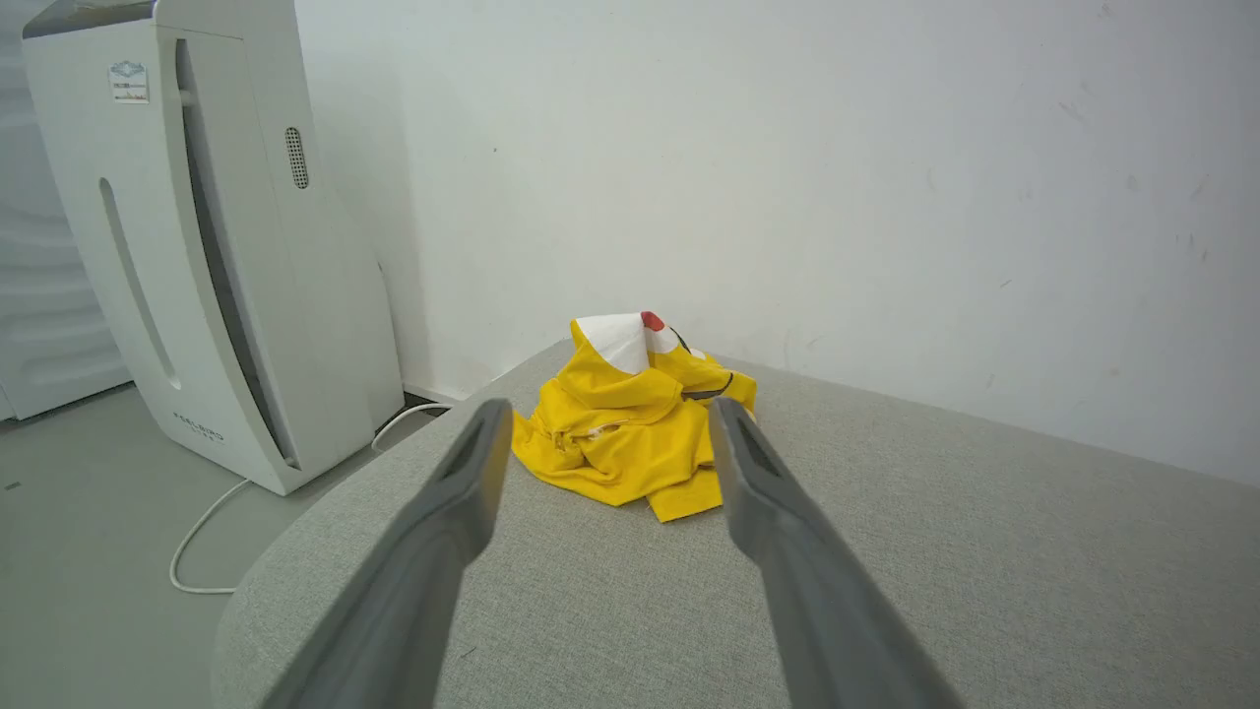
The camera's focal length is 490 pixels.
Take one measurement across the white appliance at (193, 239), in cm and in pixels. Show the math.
Physical size ~ 44.1 cm
Edge pixels: (89, 274), (333, 194)
Apparent size = sqrt((333 - 89)**2 + (274 - 194)**2) = 257 px
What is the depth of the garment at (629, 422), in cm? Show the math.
Physical size ~ 13.5 cm
Edge pixels: (603, 501), (663, 323)
Apparent size = sqrt((663 - 603)**2 + (501 - 323)**2) = 188 px
Depth = focal length * physical size / apparent size = 490 * 13.5 / 188 = 35.2 cm
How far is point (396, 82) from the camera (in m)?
0.860
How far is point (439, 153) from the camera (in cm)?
87.6
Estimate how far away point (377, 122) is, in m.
0.910
